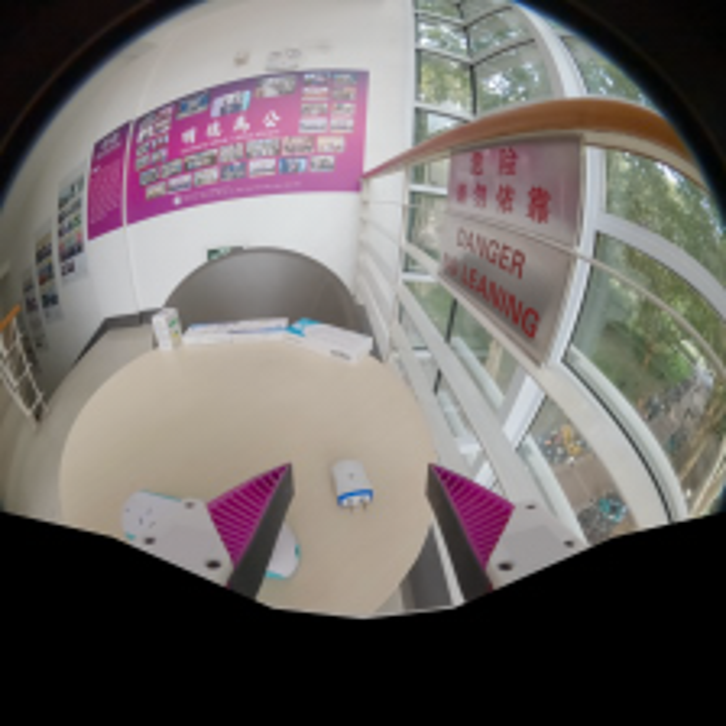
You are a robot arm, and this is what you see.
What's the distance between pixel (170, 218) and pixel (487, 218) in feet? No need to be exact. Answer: Around 8 ft
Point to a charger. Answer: (351, 484)
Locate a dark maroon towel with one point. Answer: No dark maroon towel visible
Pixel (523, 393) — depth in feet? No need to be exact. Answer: Around 5 ft
